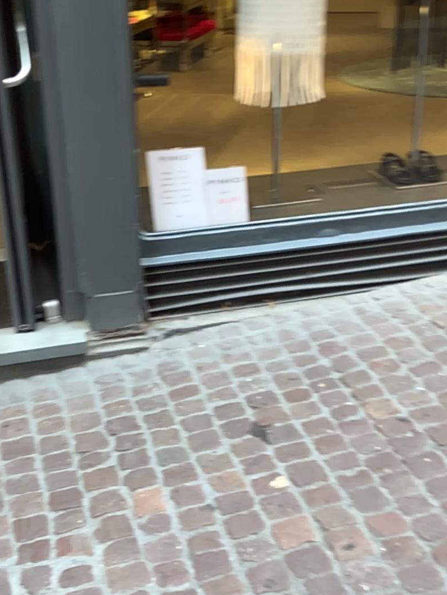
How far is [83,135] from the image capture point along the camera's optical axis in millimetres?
2980

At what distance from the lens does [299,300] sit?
11.5 feet

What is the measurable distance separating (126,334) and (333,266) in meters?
0.87

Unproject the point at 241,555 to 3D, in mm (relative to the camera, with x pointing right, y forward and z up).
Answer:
(43, 2236, -648)

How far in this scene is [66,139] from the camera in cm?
298

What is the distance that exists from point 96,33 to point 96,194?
1.73 ft

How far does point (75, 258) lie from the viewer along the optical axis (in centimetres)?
314

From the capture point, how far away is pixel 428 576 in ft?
6.92

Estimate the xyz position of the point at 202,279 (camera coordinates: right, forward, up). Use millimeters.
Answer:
(-80, 3425, 67)

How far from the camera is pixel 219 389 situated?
2.96 meters

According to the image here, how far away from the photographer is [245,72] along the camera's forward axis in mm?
3464

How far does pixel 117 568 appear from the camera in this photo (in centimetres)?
223

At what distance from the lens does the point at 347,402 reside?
2.82 meters

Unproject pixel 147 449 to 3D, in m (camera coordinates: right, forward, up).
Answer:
(-0.23, 2.69, -0.46)
